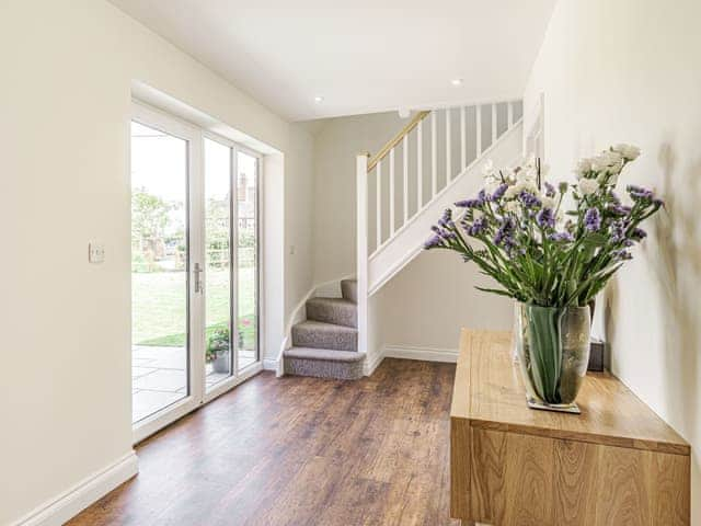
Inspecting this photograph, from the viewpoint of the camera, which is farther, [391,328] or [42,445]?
[391,328]

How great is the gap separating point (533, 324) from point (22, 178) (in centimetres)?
201

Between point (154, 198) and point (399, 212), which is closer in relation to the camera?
point (154, 198)

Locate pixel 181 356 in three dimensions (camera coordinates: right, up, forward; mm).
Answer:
(-1251, -692, 3195)

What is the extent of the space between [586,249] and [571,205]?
1.05 m

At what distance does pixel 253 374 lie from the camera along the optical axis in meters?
4.19

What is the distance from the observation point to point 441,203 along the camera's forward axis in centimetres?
407

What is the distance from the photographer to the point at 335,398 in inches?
141

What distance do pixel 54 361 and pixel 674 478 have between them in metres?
2.27

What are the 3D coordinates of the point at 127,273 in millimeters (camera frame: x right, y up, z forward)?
(-1231, -57, 2387)

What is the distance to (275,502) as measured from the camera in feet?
6.88

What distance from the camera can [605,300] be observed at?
149 centimetres

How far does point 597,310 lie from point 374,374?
2956 mm

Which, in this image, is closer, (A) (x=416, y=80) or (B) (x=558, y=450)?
(B) (x=558, y=450)

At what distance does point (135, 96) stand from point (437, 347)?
3.73 m

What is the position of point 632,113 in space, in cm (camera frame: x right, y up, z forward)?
(80, 42, 122)

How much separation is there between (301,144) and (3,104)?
10.7 ft

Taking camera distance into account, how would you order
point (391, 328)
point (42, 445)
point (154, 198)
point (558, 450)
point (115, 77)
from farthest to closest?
point (391, 328) > point (154, 198) > point (115, 77) > point (42, 445) > point (558, 450)

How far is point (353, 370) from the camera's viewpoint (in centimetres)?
408

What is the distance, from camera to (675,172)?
993 mm

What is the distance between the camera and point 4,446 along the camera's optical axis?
5.65ft

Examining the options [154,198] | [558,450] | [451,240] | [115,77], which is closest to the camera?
[558,450]

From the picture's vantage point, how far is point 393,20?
2.42 metres
